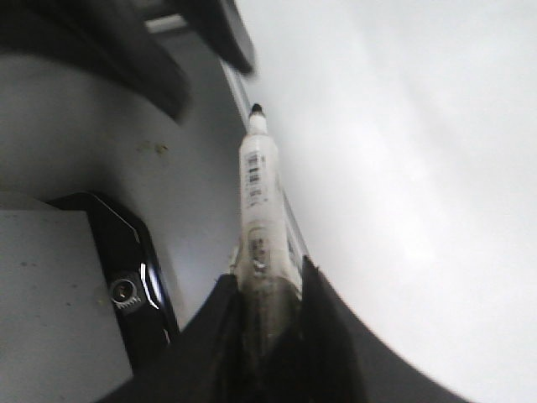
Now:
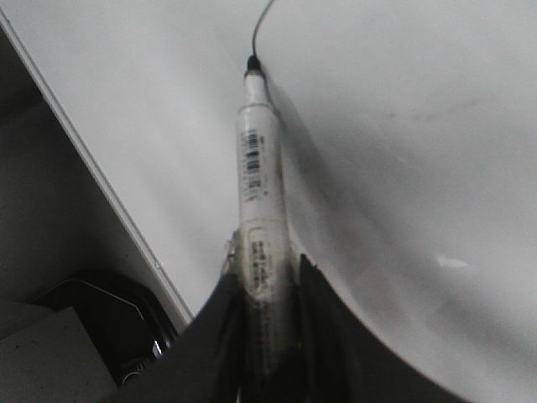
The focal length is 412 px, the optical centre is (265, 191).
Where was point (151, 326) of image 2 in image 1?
[143, 253]
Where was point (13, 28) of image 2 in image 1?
out of view
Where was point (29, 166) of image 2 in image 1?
[63, 85]
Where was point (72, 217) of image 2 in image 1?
[90, 141]
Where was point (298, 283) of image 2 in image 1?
on the gripper
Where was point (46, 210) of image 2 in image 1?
[68, 127]
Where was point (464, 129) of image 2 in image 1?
out of view
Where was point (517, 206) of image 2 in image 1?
out of view
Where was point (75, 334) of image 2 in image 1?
[84, 232]
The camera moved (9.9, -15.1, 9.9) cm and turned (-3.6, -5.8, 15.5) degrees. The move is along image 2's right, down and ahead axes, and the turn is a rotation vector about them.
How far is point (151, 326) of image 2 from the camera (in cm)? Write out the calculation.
Match in image 1: (143, 253)
Lens distortion: small
Without the rotation = (143, 253) rotated by (3.6, 5.8, -15.5) degrees = (204, 250)
Disparity in y = 250 - 326 = -76 px
Pixels from centre = 250 - 191 = 59 px
Depth = (focal length * move down - pixels from centre * move ahead) / disparity = (412 * (-15.1) - 59 * 9.9) / (-76) = (-6221.2 - 584.1) / (-76) = -6805.3 / (-76) = 89.5 cm
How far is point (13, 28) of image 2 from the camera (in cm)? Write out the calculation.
Match in image 1: out of view, so can't triangulate
Estimated depth ≈ 34.4 cm
